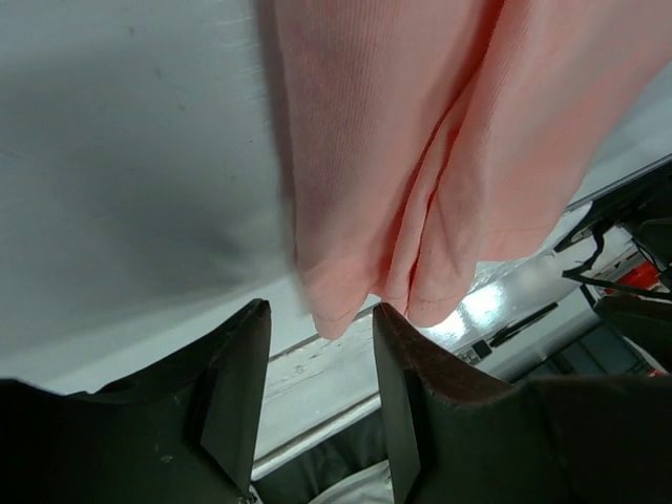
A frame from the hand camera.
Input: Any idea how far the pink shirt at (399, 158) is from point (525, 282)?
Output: Approx. 17.8 inches
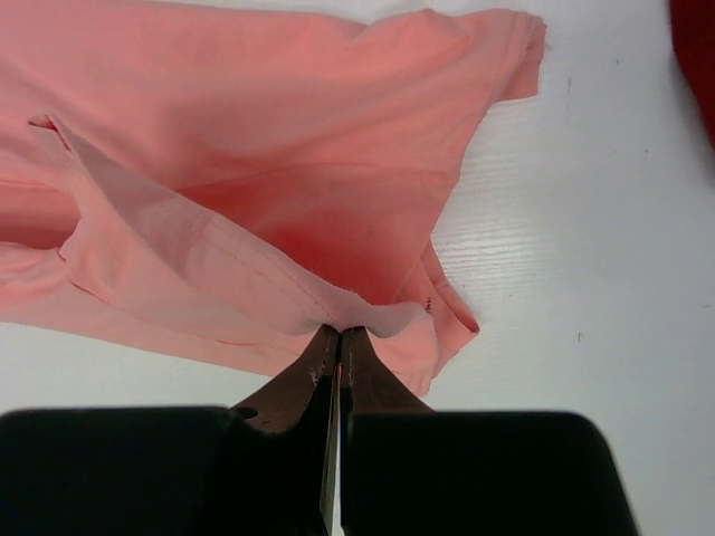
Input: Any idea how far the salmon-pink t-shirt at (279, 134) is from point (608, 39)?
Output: Approx. 7.6 inches
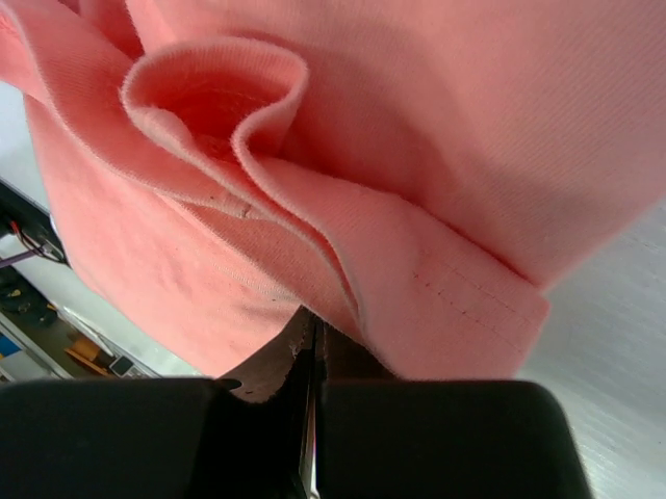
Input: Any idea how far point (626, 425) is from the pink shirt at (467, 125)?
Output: Approx. 4.0 inches
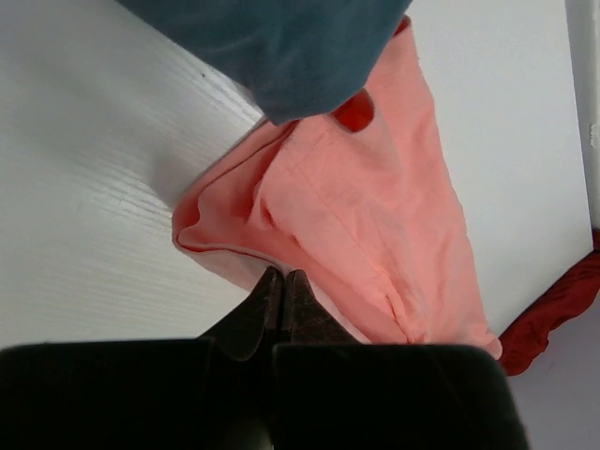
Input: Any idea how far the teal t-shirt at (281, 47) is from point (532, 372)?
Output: Approx. 37.8 inches
